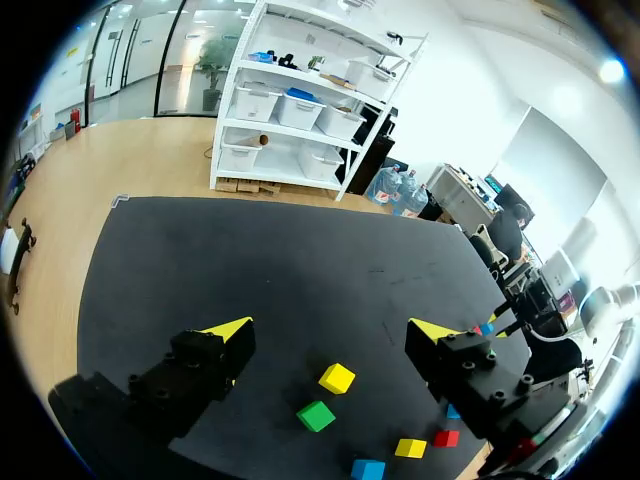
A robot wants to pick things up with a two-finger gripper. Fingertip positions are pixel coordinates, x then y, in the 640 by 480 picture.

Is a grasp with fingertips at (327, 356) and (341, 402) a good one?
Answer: Yes

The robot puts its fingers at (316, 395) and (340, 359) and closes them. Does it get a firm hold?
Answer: Yes

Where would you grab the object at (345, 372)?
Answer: [[316, 369], [349, 389]]

